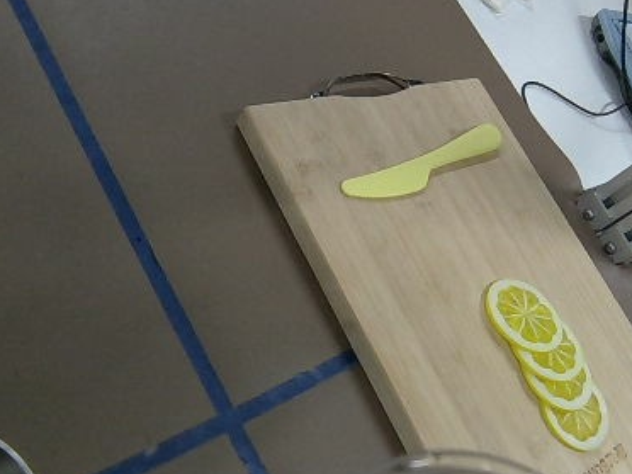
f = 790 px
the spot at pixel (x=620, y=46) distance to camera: 1009 mm
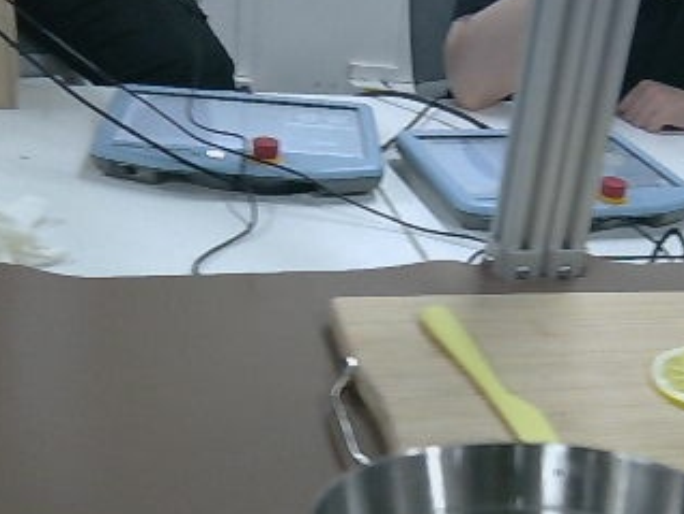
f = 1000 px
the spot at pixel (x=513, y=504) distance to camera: 133 mm
